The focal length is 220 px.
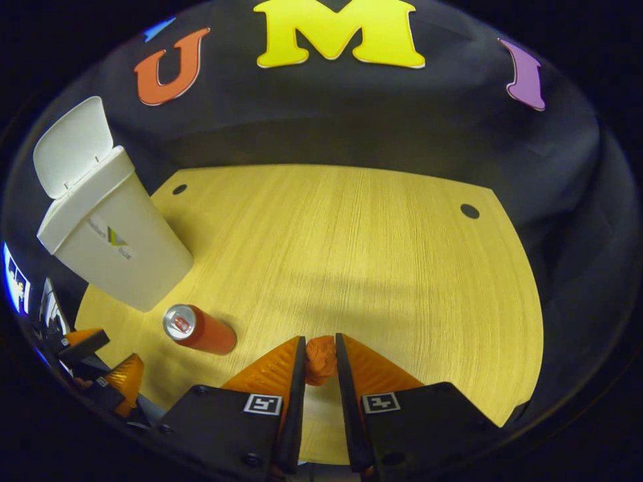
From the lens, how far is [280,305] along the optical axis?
312 mm

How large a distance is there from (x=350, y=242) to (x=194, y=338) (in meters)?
0.306

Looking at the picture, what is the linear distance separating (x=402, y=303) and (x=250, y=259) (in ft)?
0.897

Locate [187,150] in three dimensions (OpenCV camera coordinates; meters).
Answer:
(-0.426, -0.333, 0.531)

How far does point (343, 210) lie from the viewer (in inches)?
17.44

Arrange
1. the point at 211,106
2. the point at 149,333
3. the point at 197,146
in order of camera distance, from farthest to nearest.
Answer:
the point at 197,146 → the point at 211,106 → the point at 149,333

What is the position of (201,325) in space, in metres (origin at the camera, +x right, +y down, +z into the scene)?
(-0.135, 0.106, 0.195)

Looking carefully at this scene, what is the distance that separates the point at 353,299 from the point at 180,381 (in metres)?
0.336

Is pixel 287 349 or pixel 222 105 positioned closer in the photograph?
pixel 287 349

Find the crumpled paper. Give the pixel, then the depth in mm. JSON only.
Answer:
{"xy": [320, 358], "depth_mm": 119}

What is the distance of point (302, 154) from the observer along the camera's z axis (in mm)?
533

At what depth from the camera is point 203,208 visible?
0.476 meters

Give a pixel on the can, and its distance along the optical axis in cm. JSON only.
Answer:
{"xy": [198, 329], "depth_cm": 18.9}

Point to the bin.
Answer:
[112,241]

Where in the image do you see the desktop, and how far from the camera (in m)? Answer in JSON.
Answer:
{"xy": [360, 234], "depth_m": 0.398}

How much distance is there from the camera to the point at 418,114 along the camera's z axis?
36.1 cm

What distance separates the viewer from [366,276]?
1.116 feet

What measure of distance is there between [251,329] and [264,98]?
0.541m

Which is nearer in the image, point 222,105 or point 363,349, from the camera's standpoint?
point 363,349

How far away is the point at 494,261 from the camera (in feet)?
1.107

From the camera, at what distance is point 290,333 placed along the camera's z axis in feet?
0.927
